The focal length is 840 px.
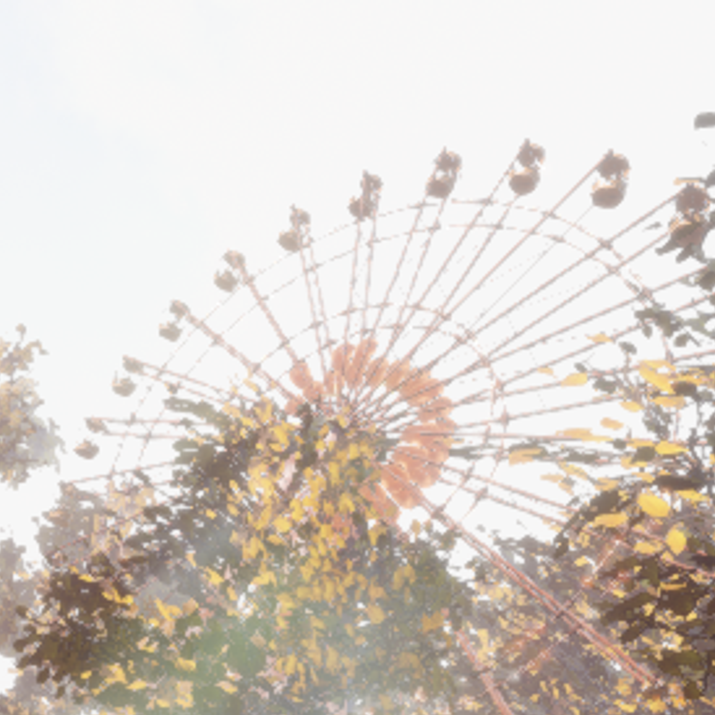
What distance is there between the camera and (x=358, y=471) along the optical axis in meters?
28.9

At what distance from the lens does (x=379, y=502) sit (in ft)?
141

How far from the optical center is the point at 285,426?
87.3ft

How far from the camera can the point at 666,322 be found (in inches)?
1069

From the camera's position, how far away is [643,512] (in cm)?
2286

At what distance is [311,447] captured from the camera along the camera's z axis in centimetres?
2742

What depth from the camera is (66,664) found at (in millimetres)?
22131

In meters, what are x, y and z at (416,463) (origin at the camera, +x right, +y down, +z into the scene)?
(2.67, 5.71, 43.81)

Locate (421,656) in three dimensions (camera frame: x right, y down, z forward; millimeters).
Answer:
(1712, 8579, 23435)

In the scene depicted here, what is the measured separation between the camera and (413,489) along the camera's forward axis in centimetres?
4262

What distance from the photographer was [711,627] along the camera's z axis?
95.4 ft
